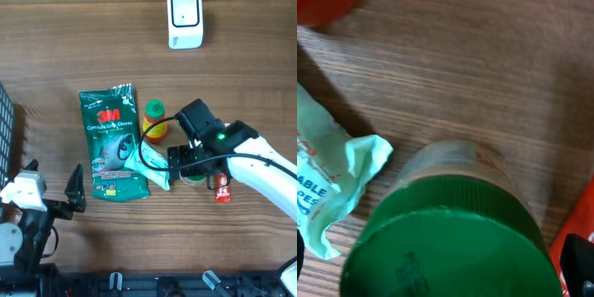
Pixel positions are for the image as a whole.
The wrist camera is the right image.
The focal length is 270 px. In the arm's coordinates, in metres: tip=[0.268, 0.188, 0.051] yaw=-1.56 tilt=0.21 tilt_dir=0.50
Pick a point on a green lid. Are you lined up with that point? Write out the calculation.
Green lid: pixel (451, 248)
Spot straight below the gripper: (431, 245)
Offset right in the picture ≈ 0.008 m
Offset up in the picture ≈ 0.015 m
Picture right, in the arm's axes = (cos(yaw), sin(yaw)) = (cos(-1.56), sin(-1.56)) = (0.011, -1.000)
Picture up, in the arm's axes = (-sin(yaw), cos(yaw)) = (1.000, 0.011)
Move = offset right × picture right + offset up × picture up = 0.008 × (0.011, -1.000) + 0.015 × (1.000, 0.011) = (0.015, -0.008) m
Goal = tip + move = (0.268, 0.188) + (0.015, -0.008) = (0.283, 0.180) m
Length of the move = √(0.015² + (-0.008)²) = 0.017 m
Lined up (within 0.02 m)? 0.017 < 0.02, so yes
